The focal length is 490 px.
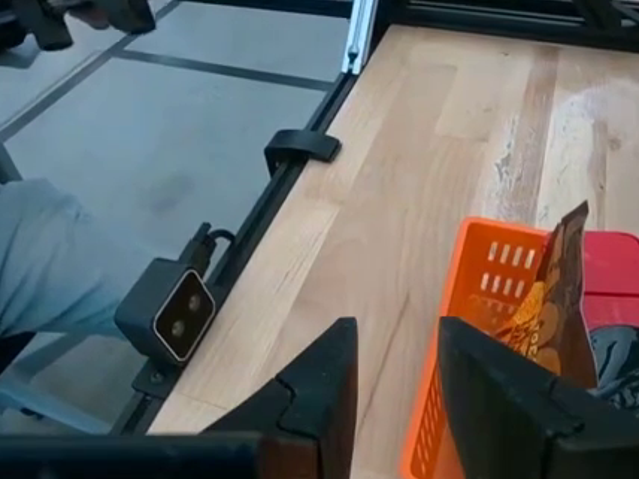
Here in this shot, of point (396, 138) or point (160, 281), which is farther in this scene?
point (396, 138)

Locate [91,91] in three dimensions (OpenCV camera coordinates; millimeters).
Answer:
(-980, -638, 2150)

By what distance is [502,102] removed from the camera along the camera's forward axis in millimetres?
432

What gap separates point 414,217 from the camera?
354mm

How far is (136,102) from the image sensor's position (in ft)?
6.778

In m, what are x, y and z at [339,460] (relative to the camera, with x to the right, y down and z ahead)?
(0.003, 0.034, 0.073)

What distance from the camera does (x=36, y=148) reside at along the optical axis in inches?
75.64

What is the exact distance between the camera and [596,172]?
0.365m

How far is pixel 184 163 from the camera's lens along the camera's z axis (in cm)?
176.4

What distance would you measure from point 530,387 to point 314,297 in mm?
252

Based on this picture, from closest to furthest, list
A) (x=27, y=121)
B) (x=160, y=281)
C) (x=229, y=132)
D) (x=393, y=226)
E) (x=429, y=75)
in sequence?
(x=160, y=281) < (x=393, y=226) < (x=429, y=75) < (x=229, y=132) < (x=27, y=121)

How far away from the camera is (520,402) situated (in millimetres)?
63

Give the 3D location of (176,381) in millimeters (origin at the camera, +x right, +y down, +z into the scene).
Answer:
(-84, 84, 287)

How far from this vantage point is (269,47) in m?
2.275

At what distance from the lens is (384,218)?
1.167ft

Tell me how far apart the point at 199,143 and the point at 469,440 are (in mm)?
1856

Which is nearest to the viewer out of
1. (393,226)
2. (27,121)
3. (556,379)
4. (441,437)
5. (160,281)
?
(556,379)

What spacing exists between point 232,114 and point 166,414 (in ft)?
5.854

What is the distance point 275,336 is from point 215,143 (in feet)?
5.311

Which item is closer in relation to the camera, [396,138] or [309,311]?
[309,311]

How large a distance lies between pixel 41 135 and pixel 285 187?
1.954 meters

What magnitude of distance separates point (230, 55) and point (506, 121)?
2.061 metres

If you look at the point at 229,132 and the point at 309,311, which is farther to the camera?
the point at 229,132
